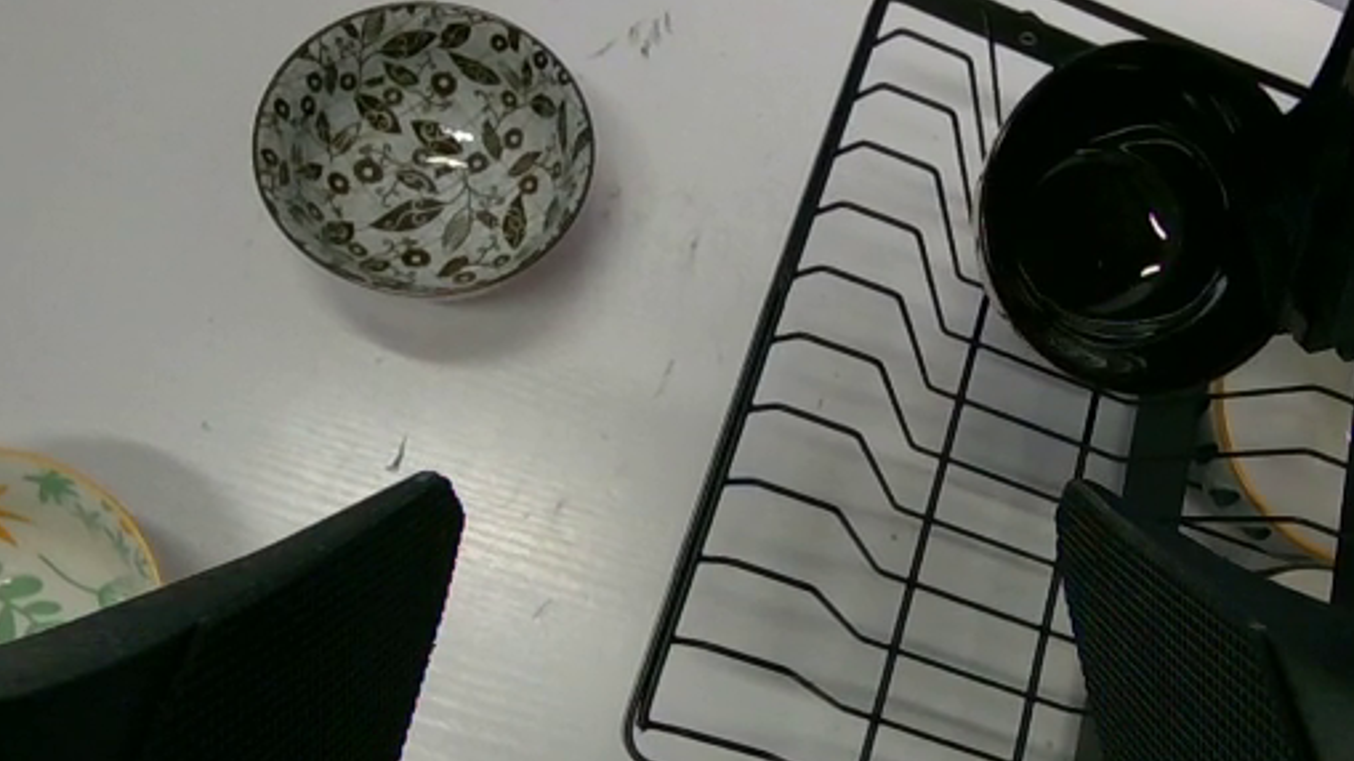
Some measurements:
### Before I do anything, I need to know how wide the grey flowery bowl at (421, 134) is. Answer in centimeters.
Something like 11.6 cm.

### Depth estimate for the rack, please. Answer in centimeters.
Estimated at 40.9 cm.

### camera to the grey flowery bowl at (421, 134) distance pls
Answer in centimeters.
Roughly 41.9 cm.

